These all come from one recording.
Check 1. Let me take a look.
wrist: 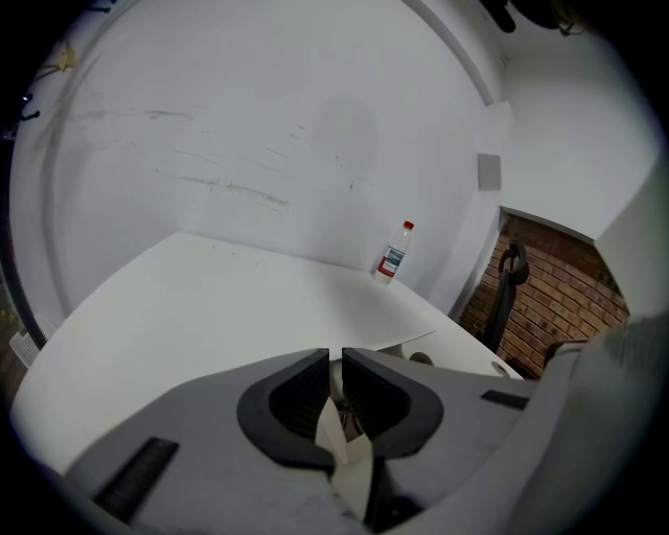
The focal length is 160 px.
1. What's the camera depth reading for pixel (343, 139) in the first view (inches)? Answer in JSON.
{"value_in": 15.3}
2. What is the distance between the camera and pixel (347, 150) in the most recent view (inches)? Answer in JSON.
{"value_in": 16.1}
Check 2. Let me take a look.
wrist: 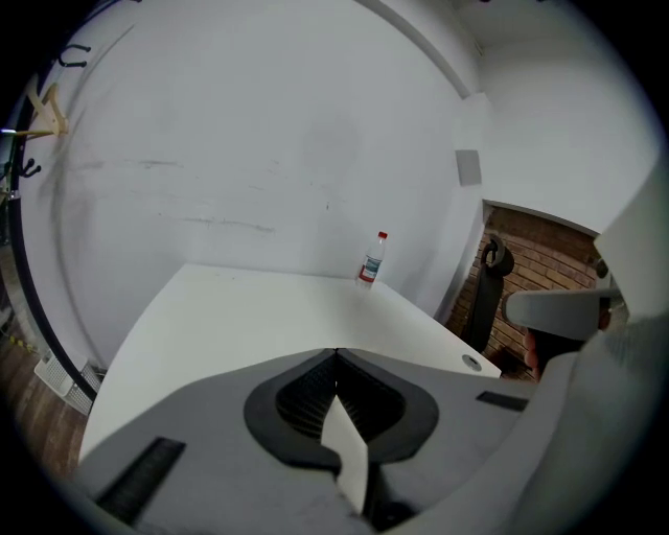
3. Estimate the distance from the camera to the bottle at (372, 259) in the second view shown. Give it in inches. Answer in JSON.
{"value_in": 23.0}
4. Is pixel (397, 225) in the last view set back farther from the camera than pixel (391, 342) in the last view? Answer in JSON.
{"value": true}
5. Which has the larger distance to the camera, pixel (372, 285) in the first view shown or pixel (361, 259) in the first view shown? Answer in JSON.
{"value": "pixel (361, 259) in the first view shown"}
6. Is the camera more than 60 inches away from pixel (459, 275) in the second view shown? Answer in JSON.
{"value": false}
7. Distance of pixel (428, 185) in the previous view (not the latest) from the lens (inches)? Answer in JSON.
{"value_in": 23.0}
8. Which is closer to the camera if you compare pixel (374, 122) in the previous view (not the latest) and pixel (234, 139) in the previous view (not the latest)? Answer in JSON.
{"value": "pixel (234, 139) in the previous view (not the latest)"}
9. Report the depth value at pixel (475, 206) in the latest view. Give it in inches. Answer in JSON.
{"value_in": 30.1}
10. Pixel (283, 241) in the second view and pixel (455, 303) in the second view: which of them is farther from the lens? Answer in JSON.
{"value": "pixel (455, 303) in the second view"}
